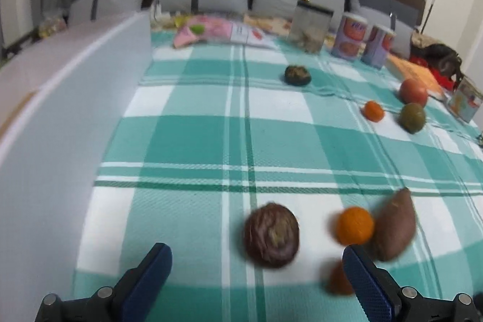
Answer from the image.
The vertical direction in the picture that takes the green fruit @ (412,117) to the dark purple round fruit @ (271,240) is down.
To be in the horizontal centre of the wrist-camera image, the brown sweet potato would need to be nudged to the left.
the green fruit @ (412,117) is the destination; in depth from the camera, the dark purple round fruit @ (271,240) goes farther
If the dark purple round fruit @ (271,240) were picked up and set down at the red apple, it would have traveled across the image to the right.
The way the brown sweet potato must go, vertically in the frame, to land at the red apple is up.
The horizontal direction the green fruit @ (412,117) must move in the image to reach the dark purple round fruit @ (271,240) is left.
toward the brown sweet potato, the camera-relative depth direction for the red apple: closer
